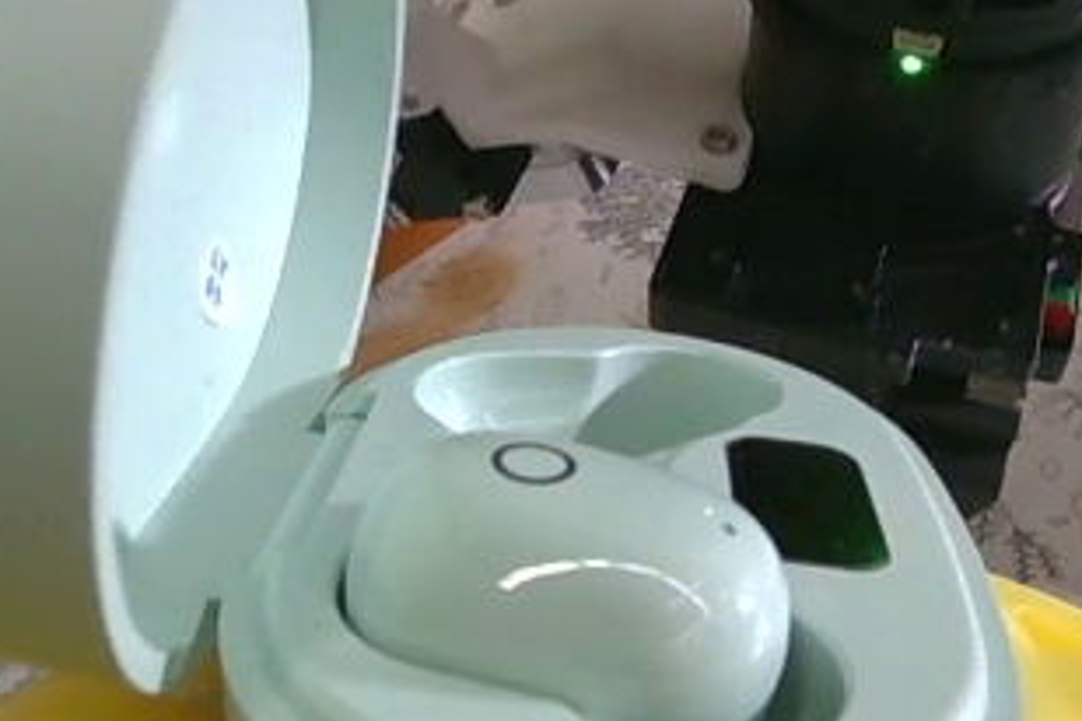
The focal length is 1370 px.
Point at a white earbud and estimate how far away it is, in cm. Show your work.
Pixel: (586, 579)
Endpoints: (370, 506), (785, 654)
Apparent size = √((785 - 370)² + (654 - 506)²) = 441 px
Physical size ≈ 2.1 cm
Distance from the camera = focal length · physical size / apparent size = 1370 · 2.1 / 441 = 6.5 cm
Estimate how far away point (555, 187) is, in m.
0.26
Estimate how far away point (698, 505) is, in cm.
6.5
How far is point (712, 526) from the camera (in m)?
0.06
